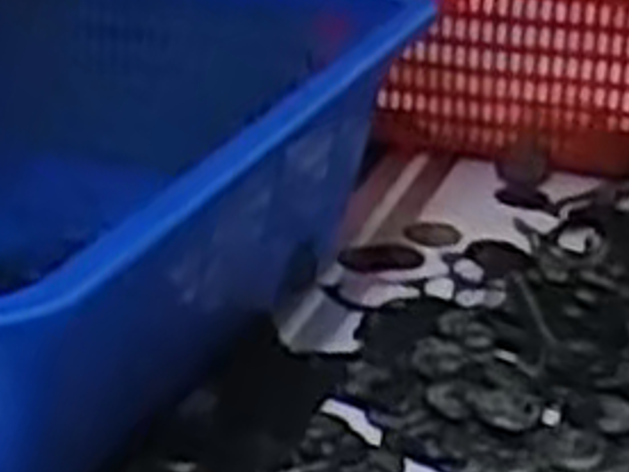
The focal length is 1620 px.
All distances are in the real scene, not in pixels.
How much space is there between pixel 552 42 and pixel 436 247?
12.5cm

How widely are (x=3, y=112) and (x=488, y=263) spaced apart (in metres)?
0.260

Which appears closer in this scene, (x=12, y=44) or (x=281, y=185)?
(x=281, y=185)

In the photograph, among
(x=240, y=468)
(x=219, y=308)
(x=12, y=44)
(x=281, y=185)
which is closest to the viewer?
(x=240, y=468)

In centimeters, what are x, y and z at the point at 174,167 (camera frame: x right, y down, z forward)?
(-7.1, -3.5, 82.5)

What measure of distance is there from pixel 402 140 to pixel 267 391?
26.3 cm

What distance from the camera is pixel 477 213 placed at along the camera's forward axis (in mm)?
813

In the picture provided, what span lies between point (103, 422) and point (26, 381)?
8.4 centimetres

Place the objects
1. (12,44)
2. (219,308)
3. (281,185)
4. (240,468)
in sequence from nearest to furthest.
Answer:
(240,468) < (219,308) < (281,185) < (12,44)

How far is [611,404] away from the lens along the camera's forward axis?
0.649 metres

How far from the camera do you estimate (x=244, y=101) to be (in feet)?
2.636

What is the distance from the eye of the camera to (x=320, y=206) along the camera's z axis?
0.767m

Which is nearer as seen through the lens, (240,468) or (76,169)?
(240,468)

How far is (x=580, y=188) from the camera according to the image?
2.756ft

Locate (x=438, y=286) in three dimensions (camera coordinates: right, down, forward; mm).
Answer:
(57, 23, 748)

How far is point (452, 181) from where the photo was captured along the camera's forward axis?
83.8 cm

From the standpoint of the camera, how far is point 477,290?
73.4cm

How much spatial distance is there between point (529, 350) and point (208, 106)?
226 millimetres

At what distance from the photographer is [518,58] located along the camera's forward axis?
83.2 cm

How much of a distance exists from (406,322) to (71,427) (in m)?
0.191

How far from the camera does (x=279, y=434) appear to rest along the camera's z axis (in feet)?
2.063

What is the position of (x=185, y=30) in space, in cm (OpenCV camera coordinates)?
(-6.5, -10.3, 82.1)
